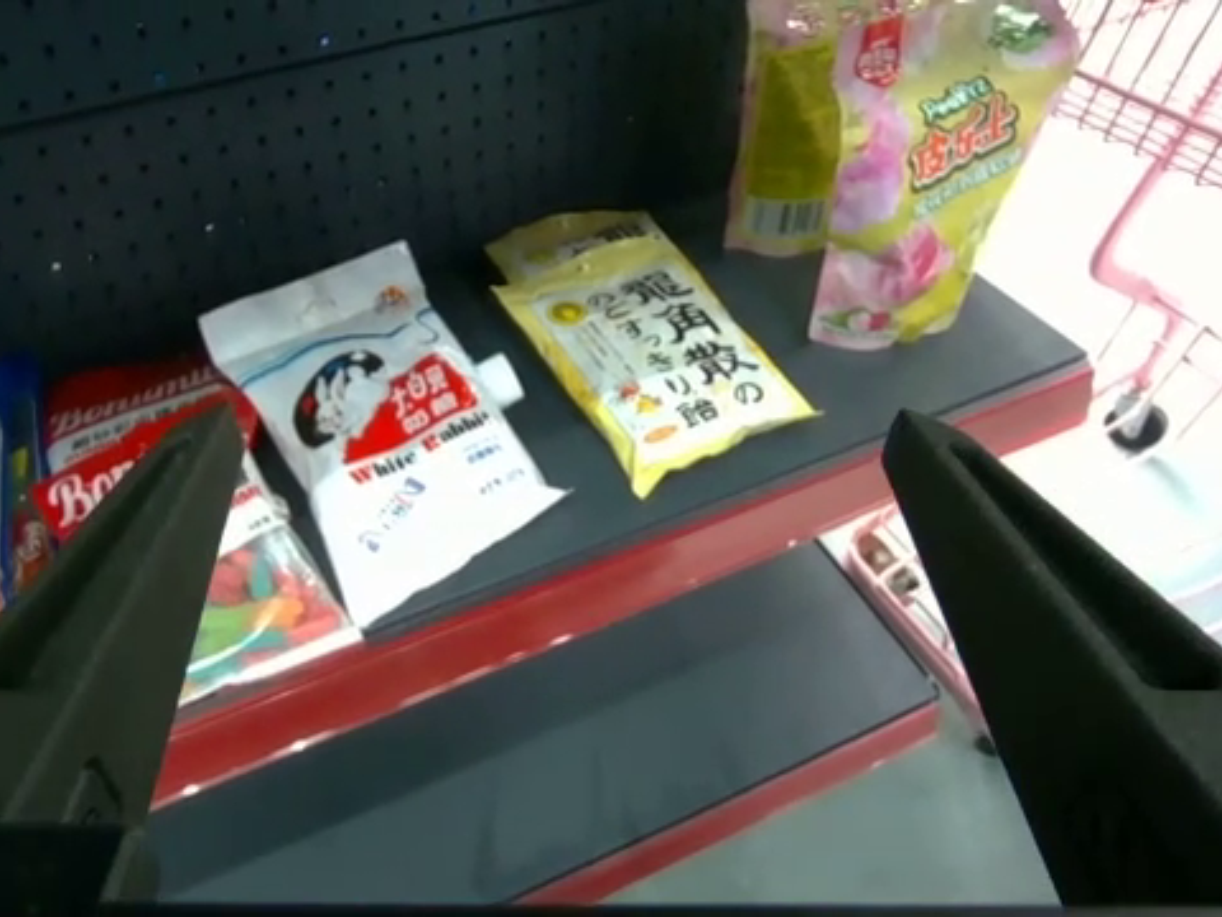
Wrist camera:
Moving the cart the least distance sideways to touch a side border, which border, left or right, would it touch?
right

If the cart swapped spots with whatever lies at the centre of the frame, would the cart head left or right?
left

